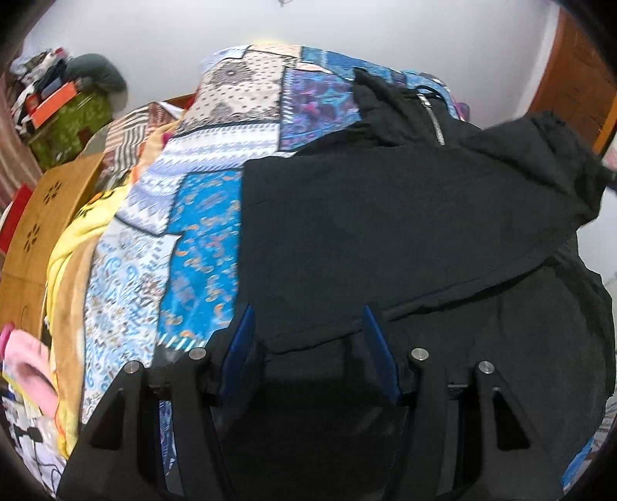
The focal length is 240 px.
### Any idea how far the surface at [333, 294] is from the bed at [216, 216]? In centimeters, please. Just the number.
18.0

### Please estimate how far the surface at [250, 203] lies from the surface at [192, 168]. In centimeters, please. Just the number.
15.3

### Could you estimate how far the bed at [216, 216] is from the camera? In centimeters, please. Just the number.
27.7

